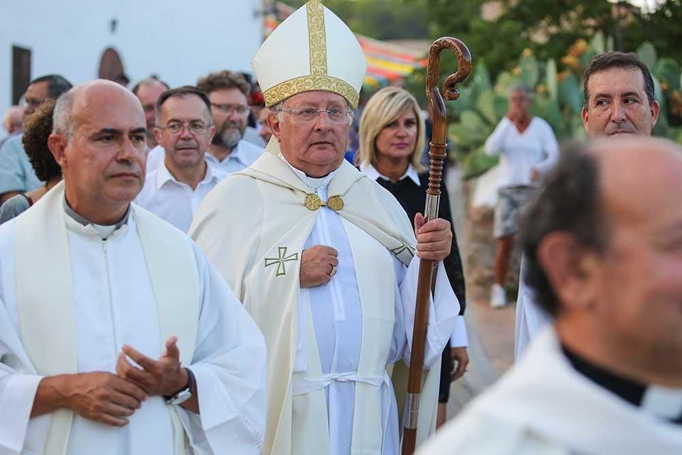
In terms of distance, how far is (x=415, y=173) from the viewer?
5812mm

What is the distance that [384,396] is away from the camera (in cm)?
444

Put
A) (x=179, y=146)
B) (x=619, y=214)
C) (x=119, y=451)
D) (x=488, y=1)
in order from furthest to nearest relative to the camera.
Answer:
(x=488, y=1) > (x=179, y=146) > (x=119, y=451) > (x=619, y=214)

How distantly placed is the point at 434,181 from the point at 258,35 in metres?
17.9

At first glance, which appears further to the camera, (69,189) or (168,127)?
(168,127)

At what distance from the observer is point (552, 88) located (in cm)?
1426

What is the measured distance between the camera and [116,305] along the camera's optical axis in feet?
11.2

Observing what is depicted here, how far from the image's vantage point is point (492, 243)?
13.0 metres

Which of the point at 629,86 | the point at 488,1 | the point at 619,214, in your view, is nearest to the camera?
the point at 619,214

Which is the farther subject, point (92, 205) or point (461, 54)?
point (461, 54)

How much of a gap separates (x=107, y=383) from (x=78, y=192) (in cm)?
66

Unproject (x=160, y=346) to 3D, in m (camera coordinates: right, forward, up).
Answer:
(-0.59, 3.47, -0.39)

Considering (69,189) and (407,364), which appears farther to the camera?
(407,364)

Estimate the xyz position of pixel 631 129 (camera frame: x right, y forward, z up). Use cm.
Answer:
(113, 411, 38)

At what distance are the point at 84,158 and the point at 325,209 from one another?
136 cm

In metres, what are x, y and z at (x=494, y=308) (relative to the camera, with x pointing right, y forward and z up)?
(1.73, 11.90, -0.92)

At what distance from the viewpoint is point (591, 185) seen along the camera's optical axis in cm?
188

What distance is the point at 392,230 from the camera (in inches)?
180

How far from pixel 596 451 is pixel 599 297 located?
27cm

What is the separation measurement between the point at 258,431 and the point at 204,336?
0.38 m

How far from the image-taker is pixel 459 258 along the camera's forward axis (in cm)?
570

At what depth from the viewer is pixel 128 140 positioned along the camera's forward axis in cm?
347

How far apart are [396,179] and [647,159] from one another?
12.8 feet
